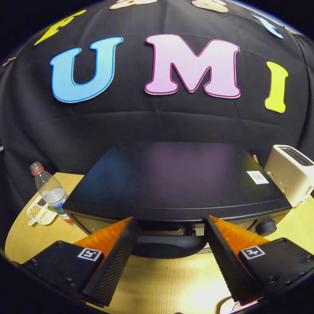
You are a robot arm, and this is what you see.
Where along the depth axis is the black toaster oven seen at 177,178, counting from the camera? Answer in a sentence.
Answer: The black toaster oven seen at 177,178 sits about 195 millimeters away.
Checking: how far is the round knob seen at 266,227 from my camera right now? Tell me briefly.
Answer: 121 millimeters from the camera.
How far is the spot at pixel 163,191 away from the spot at pixel 217,66? Tell me briefly.
Answer: Close to 549 millimeters.
So which is further, the spot at pixel 163,191 or the spot at pixel 217,66? Tell me briefly.
Answer: The spot at pixel 217,66, by depth.
Estimate how far the round knob seen at 266,227 lies from the spot at pixel 159,96 in the physical scene. Tell me briefly.
Answer: About 531 millimeters, straight-line.
Which is closer: the spot at pixel 219,201, the spot at pixel 159,96? Answer in a sentence.
Answer: The spot at pixel 219,201 is nearer.
